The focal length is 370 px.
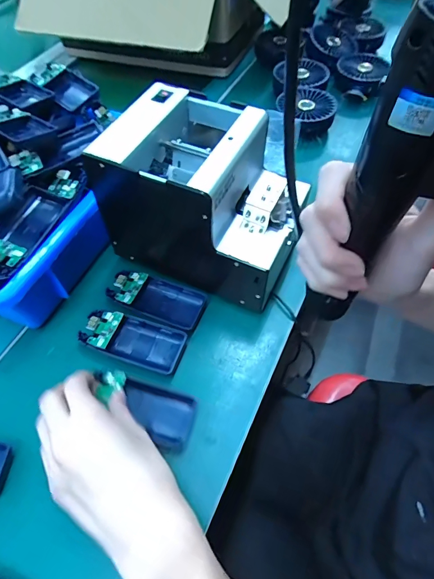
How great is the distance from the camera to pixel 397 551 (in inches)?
13.46

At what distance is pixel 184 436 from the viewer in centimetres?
31.3

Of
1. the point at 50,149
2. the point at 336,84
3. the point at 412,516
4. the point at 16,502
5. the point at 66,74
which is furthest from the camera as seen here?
the point at 336,84

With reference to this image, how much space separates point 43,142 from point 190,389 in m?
0.305

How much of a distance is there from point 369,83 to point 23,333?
1.989 ft

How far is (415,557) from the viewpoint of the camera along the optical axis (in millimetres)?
333

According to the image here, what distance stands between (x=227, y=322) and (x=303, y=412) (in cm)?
16.5

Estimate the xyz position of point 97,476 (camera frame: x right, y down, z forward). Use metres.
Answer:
(-0.075, 0.118, 0.233)

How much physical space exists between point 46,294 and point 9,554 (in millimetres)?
212

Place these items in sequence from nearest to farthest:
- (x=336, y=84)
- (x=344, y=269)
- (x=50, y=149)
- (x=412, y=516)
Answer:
(x=344, y=269)
(x=412, y=516)
(x=50, y=149)
(x=336, y=84)

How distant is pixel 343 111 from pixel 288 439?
50.9cm

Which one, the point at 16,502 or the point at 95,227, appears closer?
the point at 16,502

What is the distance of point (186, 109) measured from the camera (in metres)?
0.371

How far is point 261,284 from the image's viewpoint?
35.3cm

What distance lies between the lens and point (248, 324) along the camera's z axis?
1.261 feet

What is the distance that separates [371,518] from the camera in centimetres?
36.5

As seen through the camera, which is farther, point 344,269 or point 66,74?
point 66,74

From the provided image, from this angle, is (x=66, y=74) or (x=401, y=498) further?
(x=66, y=74)

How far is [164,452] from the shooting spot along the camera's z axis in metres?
0.307

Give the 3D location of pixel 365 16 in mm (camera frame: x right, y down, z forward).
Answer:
(282, -519, 700)

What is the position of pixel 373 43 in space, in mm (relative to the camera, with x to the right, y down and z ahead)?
(279, -441, 659)

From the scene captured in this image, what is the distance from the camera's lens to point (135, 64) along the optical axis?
701mm

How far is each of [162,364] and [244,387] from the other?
0.263ft
